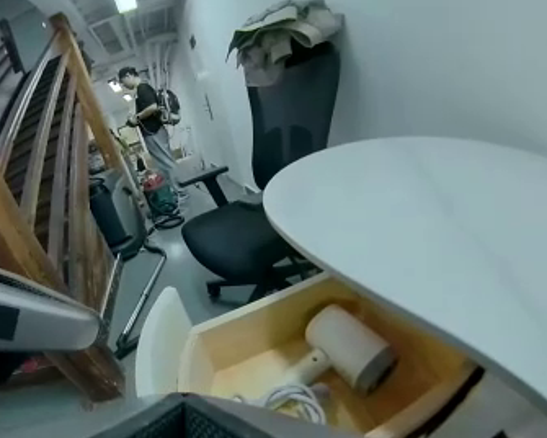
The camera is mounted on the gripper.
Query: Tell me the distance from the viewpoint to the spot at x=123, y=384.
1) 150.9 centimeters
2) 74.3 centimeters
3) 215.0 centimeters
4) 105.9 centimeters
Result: 2
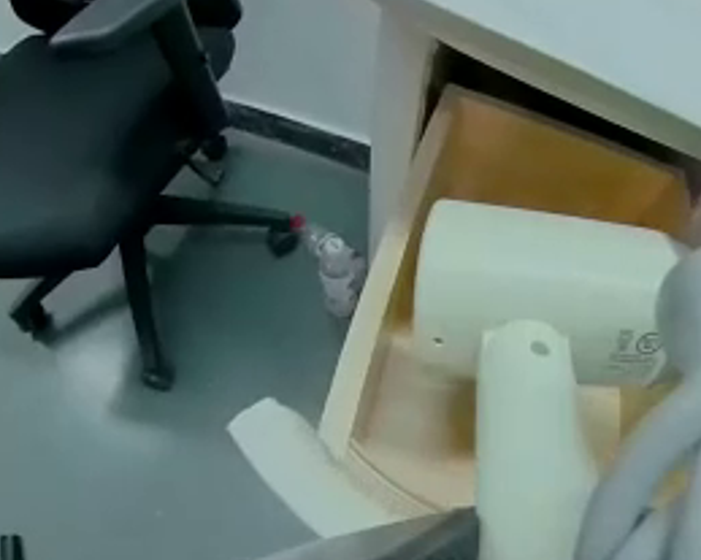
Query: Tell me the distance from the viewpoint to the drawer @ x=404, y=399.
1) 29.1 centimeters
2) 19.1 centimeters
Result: 1
